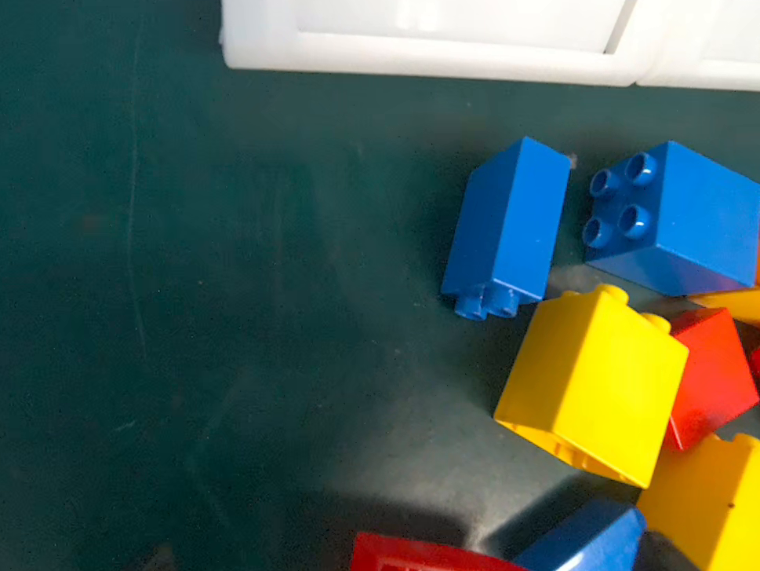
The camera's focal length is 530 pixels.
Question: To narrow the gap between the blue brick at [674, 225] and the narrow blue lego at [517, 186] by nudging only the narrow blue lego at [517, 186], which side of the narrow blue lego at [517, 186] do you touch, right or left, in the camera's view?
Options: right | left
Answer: left

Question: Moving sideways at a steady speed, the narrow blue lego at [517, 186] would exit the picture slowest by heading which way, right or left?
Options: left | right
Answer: left

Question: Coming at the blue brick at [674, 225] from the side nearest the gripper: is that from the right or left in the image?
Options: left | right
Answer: left

